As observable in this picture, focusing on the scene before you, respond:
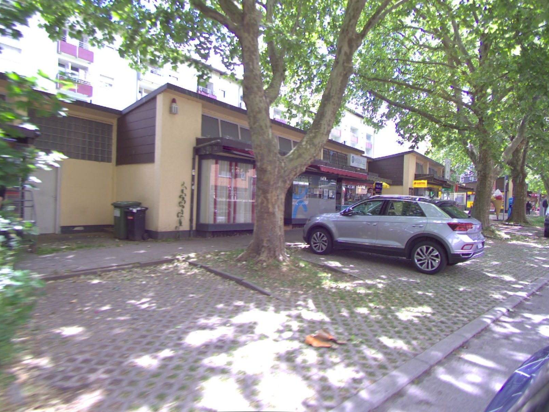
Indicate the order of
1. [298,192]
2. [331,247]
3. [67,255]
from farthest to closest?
[298,192] → [331,247] → [67,255]

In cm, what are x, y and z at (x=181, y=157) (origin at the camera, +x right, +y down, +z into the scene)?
(-278, -140, 997)

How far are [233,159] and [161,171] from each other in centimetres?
233

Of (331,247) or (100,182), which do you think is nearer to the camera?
(331,247)

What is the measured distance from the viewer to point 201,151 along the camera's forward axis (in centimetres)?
1015

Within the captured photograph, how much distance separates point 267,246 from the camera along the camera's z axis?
6.54 meters

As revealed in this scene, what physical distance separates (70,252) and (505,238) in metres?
15.1

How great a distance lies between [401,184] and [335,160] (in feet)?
21.6

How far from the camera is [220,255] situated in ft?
24.0

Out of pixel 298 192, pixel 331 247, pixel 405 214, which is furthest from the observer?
pixel 298 192

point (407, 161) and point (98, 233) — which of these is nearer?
point (98, 233)

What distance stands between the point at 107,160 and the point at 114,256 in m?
5.28

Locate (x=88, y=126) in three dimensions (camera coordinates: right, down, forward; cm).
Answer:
(-590, -244, 1044)

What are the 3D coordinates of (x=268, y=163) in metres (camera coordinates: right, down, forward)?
(-0.12, -0.75, 6.25)

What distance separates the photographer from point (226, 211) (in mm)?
10782

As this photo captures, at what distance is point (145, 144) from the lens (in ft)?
32.3

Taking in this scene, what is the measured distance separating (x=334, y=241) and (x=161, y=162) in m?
5.16

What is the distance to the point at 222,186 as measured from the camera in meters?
10.6

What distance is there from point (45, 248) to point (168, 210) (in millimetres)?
3244

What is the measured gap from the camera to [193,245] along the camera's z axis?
27.5 feet

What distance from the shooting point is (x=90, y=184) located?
10.5 metres

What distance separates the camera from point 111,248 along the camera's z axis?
786 centimetres

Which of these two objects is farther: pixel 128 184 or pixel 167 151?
pixel 128 184
